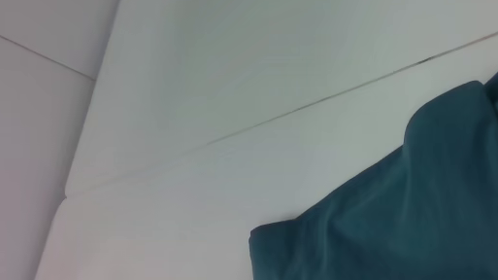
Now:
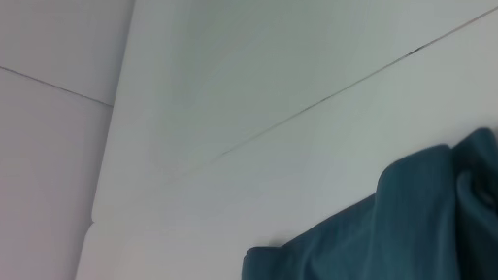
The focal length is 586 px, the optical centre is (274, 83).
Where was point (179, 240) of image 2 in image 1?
[157, 225]
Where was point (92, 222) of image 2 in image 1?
[65, 197]
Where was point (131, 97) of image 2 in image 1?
[116, 73]
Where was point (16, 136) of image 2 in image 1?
out of view
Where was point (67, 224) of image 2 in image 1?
[39, 196]
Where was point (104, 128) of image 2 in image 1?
[84, 102]
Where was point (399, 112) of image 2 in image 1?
[403, 120]
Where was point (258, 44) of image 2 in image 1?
[257, 33]
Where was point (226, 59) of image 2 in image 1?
[221, 45]
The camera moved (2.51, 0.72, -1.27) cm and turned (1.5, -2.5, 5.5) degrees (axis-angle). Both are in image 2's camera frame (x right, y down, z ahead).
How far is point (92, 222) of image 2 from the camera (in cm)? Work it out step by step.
Match in image 1: (65, 197)
Lens distortion: small
Corrected for the turn = (65, 197) rotated by (-1.5, 2.5, -5.5) degrees = (105, 229)
Parallax in x = 105 − 92 = 13 px
Pixels from centre = 105 − 274 = -169 px
Depth = (focal length × move right − pixels from centre × move ahead) / parallax = (586 × 2.51 − (-169) × (-1.27)) / 13 = (1470.86 − 214.63) / 13 = 1256.23 / 13 = 96.6 cm
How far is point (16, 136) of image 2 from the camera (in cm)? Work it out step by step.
Match in image 1: out of view, so can't triangulate
Depth by eye ≈ 98.5 cm
